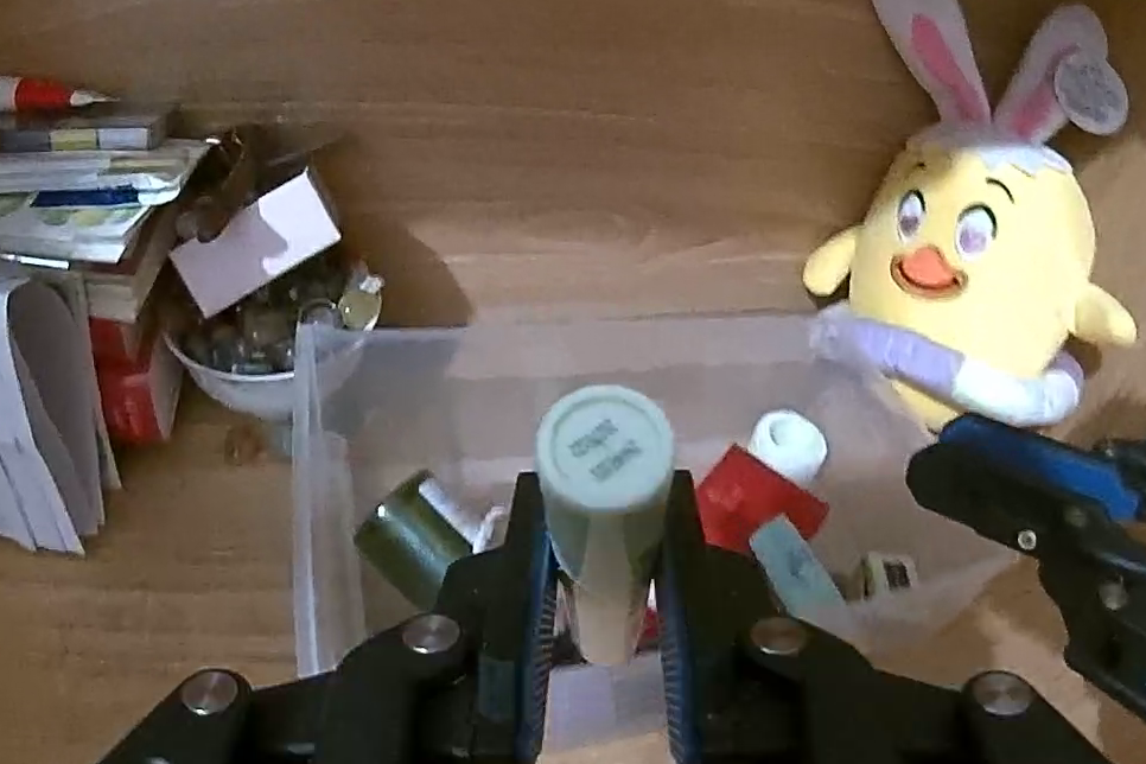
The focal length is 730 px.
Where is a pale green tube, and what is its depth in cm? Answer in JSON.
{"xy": [606, 495], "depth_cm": 8.8}
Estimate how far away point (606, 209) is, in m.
0.414
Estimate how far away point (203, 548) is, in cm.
26.1
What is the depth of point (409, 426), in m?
0.313
